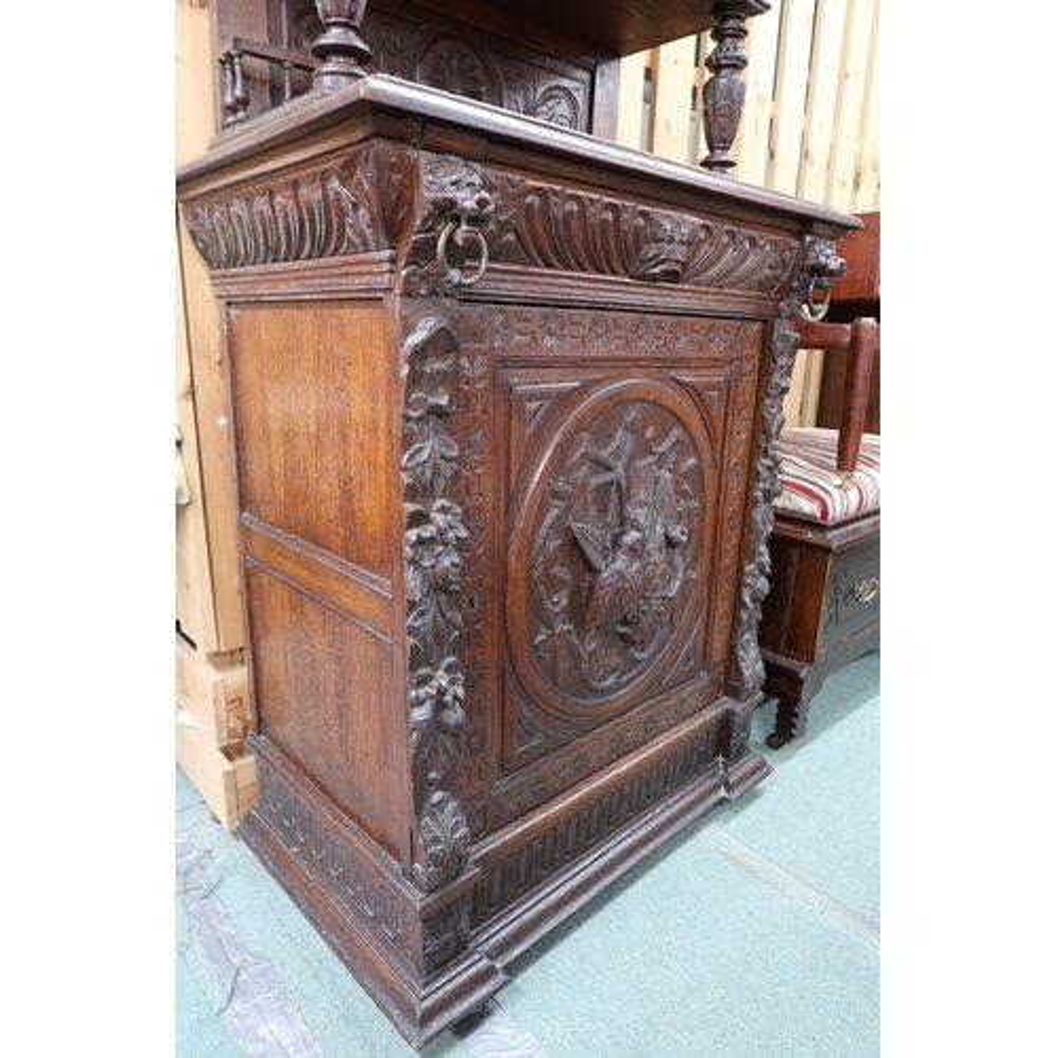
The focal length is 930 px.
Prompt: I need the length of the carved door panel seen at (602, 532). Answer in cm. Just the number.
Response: 63

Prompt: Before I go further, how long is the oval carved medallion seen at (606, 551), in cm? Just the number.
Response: 46

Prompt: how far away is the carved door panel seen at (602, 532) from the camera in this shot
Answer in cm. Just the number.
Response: 123

